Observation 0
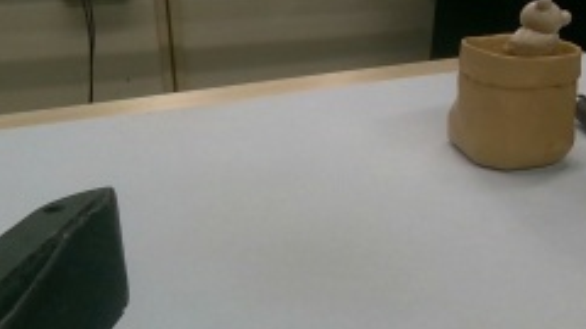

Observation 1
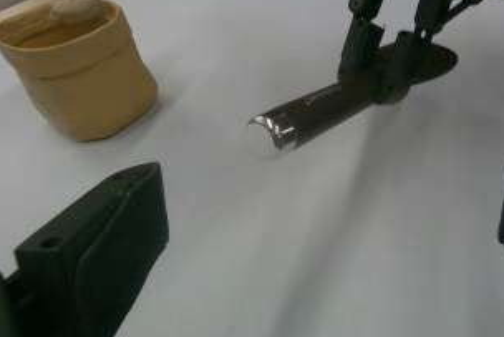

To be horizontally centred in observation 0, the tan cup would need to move left.
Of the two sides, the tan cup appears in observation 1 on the left.
